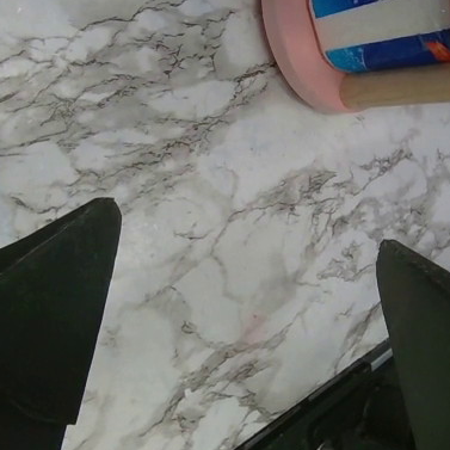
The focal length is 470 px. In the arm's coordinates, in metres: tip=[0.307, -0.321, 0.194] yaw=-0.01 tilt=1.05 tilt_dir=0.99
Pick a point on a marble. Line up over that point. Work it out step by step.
Marble: pixel (62, 63)
Spot straight below the gripper: (46, 212)
Error right in the image ≈ 0.011 m
Error up in the image ≈ 0.088 m
Image right, in the arm's axes = (cos(yaw), sin(yaw)) = (cos(-0.01), sin(-0.01)) = (1.000, -0.010)
Image up, in the arm's axes = (-sin(yaw), cos(yaw)) = (0.010, 1.000)
Move = error right × image right + error up × image up = 0.011 × (1.000, -0.010) + 0.088 × (0.010, 1.000) = (0.012, 0.088) m
Target = tip + move = (0.307, -0.321) + (0.012, 0.088) = (0.319, -0.233) m
Distance to move = √(0.012² + 0.088²) = 0.089 m
Lined up before moving (within 0.02 m)? 0.089 ≥ 0.02, so no
